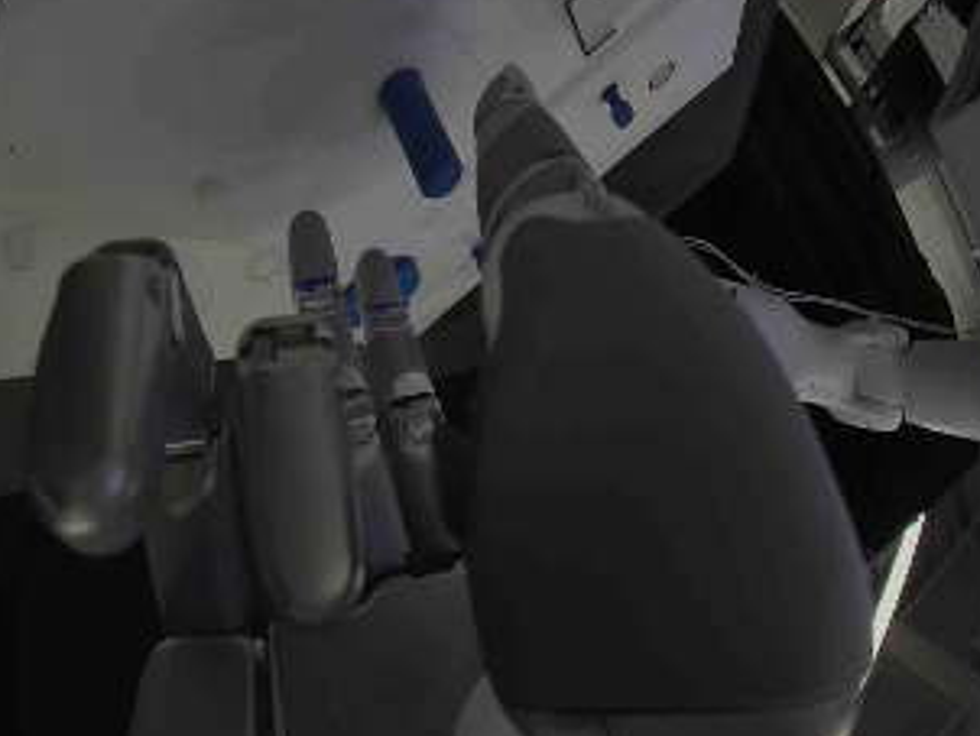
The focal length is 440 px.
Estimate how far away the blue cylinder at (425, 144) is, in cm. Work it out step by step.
Actual span: about 3.9 cm
Endpoints: (395, 77), (447, 192)
Apparent span = sqrt((447 - 395)^2 + (192 - 77)^2) = 126 px
Distance from the camera = focal length * actual span / apparent span = 440 * 3.9 / 126 = 13.6 cm
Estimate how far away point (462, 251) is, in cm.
33.1
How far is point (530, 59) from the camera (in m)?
0.20
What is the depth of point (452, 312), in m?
0.45
